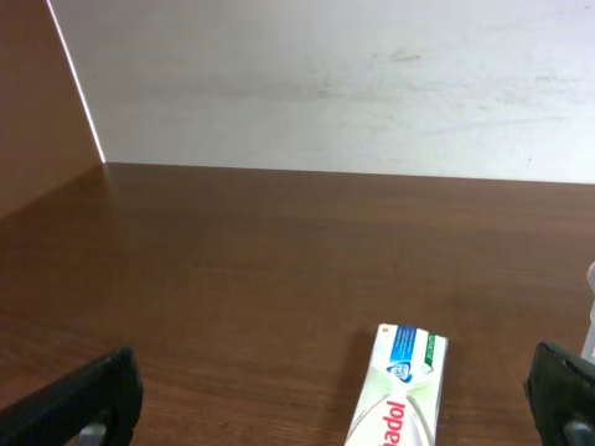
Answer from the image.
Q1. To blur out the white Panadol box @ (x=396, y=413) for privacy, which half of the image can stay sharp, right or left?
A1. left

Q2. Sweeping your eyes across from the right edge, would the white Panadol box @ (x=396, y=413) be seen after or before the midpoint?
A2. before

